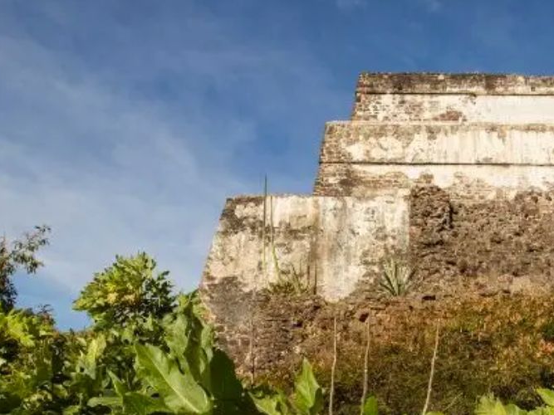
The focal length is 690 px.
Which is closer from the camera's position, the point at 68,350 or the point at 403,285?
the point at 68,350

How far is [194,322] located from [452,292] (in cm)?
747

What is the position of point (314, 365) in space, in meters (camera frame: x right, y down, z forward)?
(0.42, 1.73, 7.54)

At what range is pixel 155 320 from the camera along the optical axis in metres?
3.37

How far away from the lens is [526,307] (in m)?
8.10

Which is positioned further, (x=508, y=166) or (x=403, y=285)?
(x=508, y=166)

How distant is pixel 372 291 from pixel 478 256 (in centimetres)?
162

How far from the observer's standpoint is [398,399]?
6.70 m

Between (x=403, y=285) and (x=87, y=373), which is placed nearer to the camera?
(x=87, y=373)

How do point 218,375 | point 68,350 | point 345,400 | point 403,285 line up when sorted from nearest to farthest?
point 218,375 → point 68,350 → point 345,400 → point 403,285

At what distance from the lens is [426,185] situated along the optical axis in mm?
11238

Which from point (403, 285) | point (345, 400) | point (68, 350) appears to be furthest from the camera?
point (403, 285)

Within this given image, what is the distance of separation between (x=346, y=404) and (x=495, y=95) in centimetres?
970

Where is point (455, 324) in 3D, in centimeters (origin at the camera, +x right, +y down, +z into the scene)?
(204, 133, 770)

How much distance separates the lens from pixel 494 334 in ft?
24.7

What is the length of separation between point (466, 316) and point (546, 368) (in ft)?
4.33

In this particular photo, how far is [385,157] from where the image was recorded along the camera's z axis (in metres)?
13.3

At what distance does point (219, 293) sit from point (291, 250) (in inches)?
48.8

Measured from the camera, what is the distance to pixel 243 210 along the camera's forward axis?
10.9m

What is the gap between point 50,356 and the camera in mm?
2798

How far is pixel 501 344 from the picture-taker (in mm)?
7325

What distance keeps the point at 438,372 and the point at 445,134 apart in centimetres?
734

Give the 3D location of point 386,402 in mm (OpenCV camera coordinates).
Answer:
(1076, 1902, 6674)
